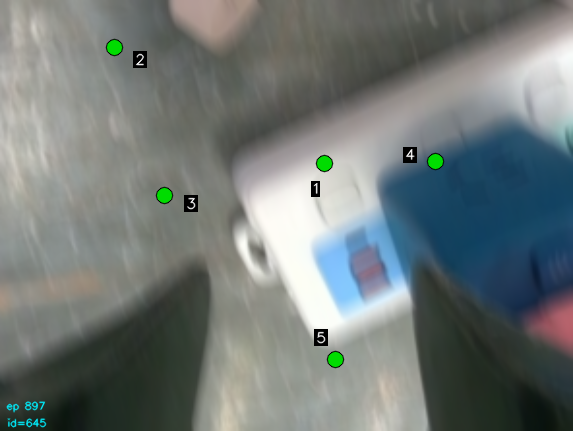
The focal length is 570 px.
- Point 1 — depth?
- Close to 19.0 centimeters.
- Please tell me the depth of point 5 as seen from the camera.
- 27.3 centimeters from the camera.
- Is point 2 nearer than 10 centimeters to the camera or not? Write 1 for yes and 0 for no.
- 0
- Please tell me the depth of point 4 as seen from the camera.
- Somewhere near 19.3 centimeters.
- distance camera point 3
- Around 21.6 centimeters.
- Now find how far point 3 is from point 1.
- About 6.4 centimeters apart.
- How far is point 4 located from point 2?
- About 11.4 centimeters apart.
